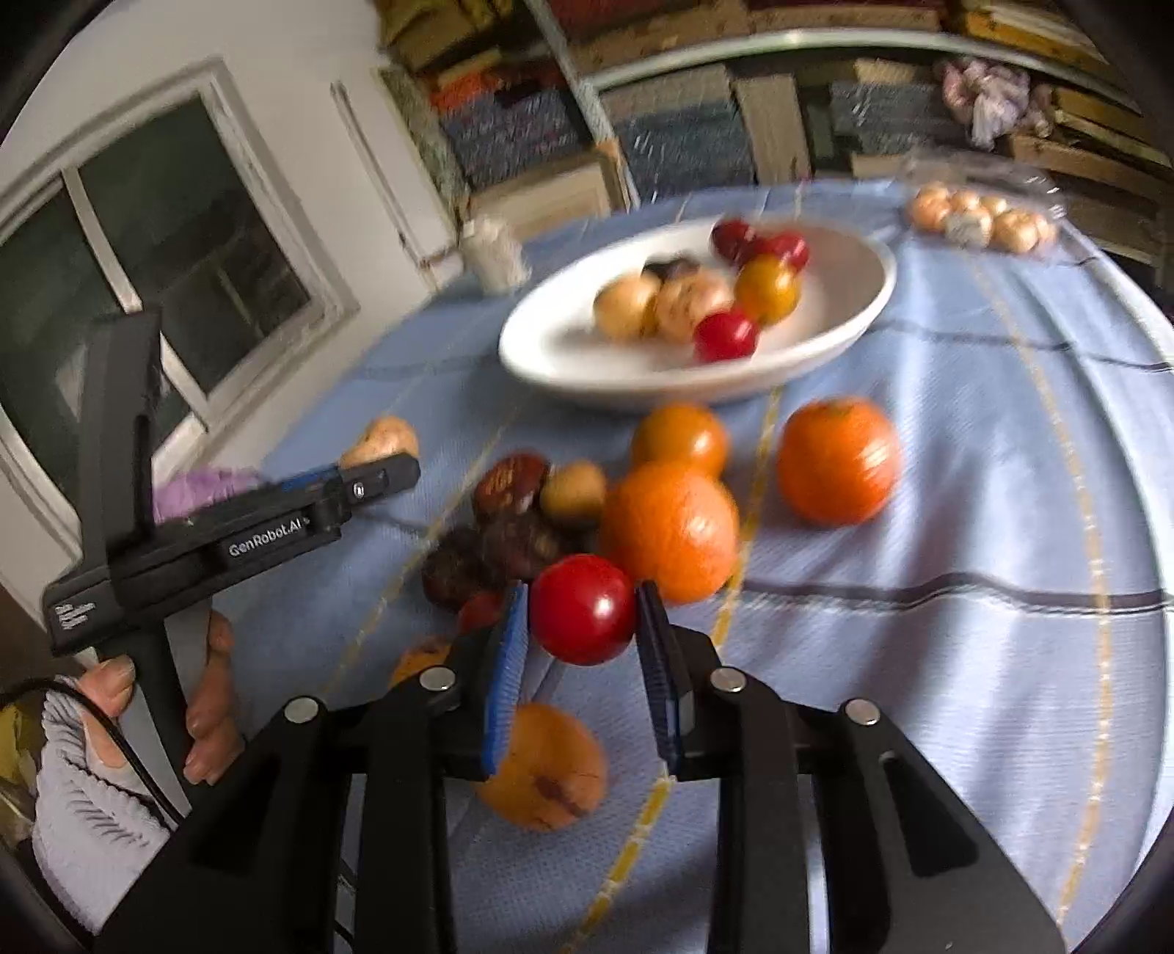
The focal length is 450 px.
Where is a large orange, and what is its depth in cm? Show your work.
Position in the image: (679, 432)
Edge pixels: (635, 431), (728, 444)
Size in the image = √((728 - 635)² + (444 - 431)²) = 94 px
True size ≈ 3.6 cm
Distance = focal length × true size / size in the image = 450 × 3.6 / 94 = 17.2 cm
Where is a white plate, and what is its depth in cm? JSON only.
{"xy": [548, 346], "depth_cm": 29.3}
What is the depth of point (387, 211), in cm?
123.8
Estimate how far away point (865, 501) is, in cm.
12.5
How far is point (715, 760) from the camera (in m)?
0.063
